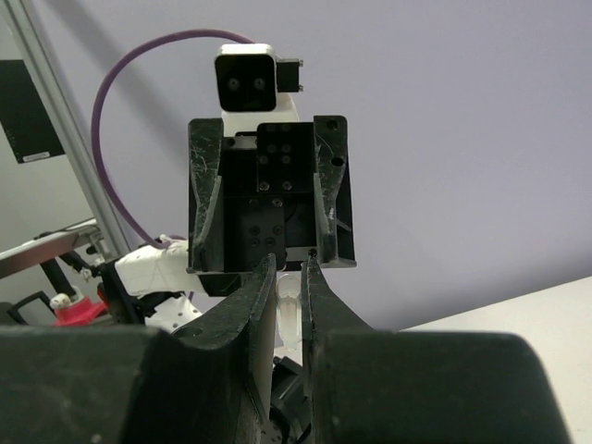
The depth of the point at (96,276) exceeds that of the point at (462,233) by 0.58 metres.
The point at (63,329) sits 0.03 metres from the camera.
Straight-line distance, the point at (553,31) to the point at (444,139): 0.26 metres.
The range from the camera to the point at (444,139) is 0.67 metres.
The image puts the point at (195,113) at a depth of 0.64 metres.
